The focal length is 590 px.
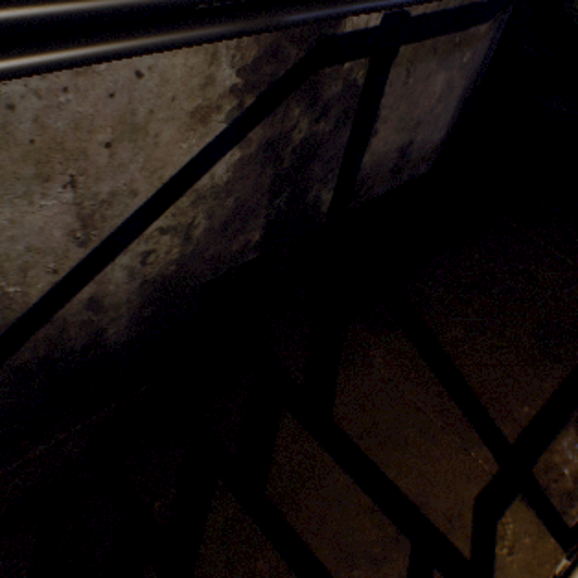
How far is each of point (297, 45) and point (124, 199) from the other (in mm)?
686

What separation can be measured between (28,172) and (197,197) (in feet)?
1.91

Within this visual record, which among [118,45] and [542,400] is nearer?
[118,45]

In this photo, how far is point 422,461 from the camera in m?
1.88

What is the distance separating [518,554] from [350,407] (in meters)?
0.61

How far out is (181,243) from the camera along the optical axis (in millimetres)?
1973

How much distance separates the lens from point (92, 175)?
4.99ft

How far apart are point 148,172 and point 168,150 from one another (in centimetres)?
8

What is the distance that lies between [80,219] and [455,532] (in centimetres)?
135

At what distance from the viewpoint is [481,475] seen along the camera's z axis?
6.17 feet

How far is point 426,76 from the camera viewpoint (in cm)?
235

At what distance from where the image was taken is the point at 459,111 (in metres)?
3.08

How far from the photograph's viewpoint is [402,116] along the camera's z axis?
2.44 metres

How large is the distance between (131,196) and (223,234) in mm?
494

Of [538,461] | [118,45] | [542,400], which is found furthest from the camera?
[542,400]

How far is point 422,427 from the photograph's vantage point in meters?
1.96

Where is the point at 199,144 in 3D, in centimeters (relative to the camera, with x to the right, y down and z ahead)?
(-26, -44, 171)

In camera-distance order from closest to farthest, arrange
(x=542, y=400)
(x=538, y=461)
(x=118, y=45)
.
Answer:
(x=118, y=45) < (x=538, y=461) < (x=542, y=400)

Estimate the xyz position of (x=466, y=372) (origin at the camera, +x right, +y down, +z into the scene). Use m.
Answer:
(0.64, 0.28, 2.14)

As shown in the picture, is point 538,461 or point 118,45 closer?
point 118,45

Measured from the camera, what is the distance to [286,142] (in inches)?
78.5

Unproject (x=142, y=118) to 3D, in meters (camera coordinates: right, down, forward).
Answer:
(-0.38, -0.45, 1.50)
